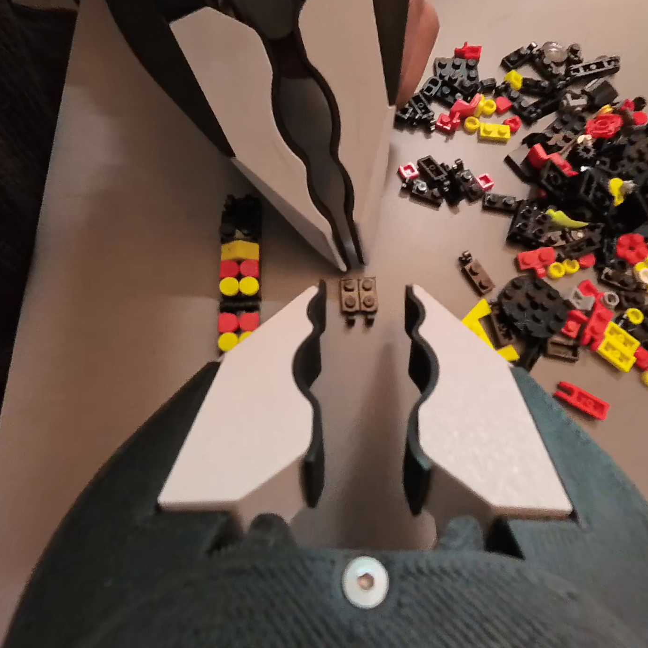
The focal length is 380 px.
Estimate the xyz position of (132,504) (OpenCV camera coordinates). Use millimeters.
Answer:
(-31, 30, 67)

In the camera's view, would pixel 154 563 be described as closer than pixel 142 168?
Yes

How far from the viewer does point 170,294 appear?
177mm

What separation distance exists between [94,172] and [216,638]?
0.205 meters

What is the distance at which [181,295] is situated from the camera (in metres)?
0.176

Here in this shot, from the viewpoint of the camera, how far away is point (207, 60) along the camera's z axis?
0.126 metres

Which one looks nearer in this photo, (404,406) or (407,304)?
(407,304)

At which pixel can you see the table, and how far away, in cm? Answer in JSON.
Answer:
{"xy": [500, 245], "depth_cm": 17.9}

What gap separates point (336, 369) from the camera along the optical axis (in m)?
0.166

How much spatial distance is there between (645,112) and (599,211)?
0.286 feet

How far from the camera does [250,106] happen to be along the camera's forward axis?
5.22 inches

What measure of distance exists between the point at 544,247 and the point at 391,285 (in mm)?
79

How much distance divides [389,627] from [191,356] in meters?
0.141

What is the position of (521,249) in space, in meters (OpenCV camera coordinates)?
(0.099, -0.037, 0.178)

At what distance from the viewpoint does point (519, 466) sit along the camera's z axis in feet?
0.215

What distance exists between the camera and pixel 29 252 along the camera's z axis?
0.178 m

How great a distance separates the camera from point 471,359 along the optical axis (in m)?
0.091

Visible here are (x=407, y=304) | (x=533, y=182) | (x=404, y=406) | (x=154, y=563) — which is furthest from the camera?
(x=533, y=182)
